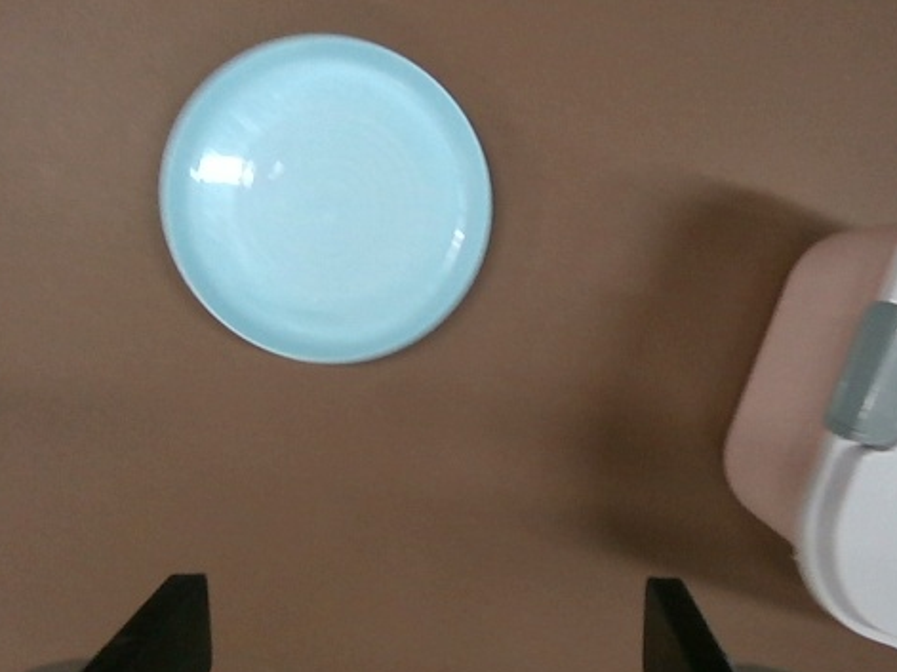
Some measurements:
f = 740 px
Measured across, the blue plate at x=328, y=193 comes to 18.7 cm.
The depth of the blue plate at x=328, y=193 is 43.6 cm.
